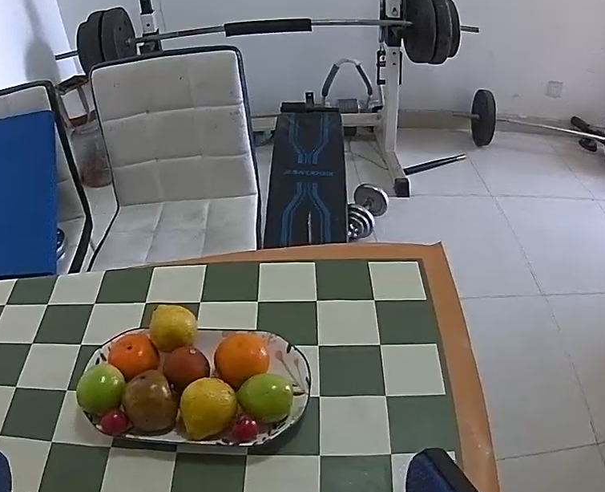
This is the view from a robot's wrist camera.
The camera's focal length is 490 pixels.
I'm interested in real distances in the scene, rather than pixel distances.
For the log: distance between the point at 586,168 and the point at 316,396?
8.1 ft

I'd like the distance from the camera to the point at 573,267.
5.9 ft

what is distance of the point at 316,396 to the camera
1.8 ft

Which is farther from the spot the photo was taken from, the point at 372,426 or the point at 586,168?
The point at 586,168

